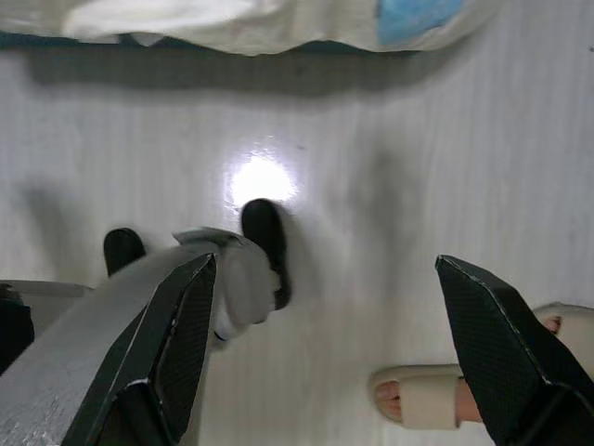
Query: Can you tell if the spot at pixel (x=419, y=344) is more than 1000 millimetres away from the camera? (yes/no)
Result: no
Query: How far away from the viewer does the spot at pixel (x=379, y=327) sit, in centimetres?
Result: around 66.3 centimetres
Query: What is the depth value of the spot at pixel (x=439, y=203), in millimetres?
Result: around 616 millimetres
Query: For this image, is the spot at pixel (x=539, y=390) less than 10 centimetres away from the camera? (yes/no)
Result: yes
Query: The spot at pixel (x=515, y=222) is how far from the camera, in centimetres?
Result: around 61.4 centimetres
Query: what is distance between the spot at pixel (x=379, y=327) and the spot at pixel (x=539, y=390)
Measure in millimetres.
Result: around 625 millimetres
